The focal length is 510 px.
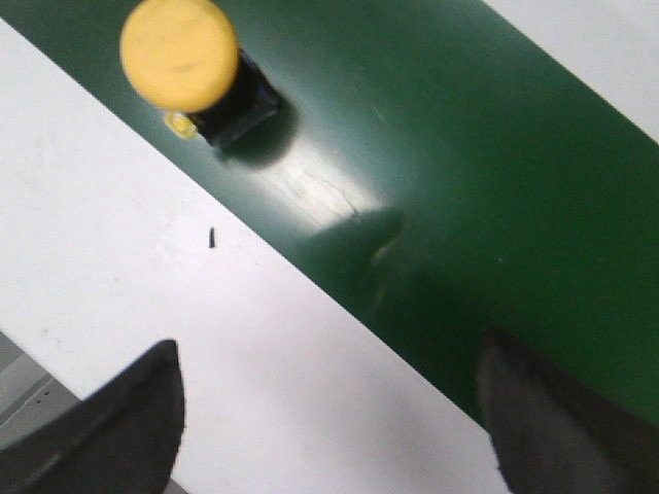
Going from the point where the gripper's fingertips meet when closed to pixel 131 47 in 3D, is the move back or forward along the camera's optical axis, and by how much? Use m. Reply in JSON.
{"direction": "forward", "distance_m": 0.021}

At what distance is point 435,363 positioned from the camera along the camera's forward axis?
0.234 meters

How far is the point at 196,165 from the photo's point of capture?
0.239 metres

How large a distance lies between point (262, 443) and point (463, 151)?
210mm

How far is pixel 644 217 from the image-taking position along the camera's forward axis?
22.5cm

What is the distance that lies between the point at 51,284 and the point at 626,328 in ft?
1.037

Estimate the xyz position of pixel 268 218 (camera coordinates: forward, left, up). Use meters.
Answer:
(0.237, 0.027, 0.008)

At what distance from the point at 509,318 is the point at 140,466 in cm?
18.2

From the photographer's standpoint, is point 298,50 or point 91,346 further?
point 91,346

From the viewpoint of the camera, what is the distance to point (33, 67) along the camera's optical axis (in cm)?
31.4

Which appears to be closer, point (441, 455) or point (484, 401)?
point (484, 401)

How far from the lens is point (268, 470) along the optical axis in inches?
12.27

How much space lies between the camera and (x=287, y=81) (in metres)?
0.235

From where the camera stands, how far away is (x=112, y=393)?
0.290 feet

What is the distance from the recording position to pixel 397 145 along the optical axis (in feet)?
0.762

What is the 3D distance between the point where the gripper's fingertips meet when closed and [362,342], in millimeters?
193

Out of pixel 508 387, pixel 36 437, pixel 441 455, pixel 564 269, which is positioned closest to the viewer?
pixel 36 437

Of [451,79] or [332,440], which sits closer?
[451,79]

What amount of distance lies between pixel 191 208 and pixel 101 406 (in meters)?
0.236

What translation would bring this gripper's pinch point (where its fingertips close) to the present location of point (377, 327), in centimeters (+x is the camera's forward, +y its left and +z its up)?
(11.8, -2.1, -1.1)

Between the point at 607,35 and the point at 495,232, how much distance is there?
152 mm

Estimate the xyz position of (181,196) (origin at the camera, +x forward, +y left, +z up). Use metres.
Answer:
(0.311, 0.088, 0.024)

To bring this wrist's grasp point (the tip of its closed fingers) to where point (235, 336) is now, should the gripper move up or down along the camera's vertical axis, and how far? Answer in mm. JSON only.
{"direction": "down", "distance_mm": 30}

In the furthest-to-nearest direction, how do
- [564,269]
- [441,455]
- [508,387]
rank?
[441,455], [564,269], [508,387]

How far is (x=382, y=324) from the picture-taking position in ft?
0.769

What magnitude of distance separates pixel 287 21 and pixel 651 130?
0.702 feet

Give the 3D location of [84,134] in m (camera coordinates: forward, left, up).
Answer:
(0.313, 0.148, 0.062)
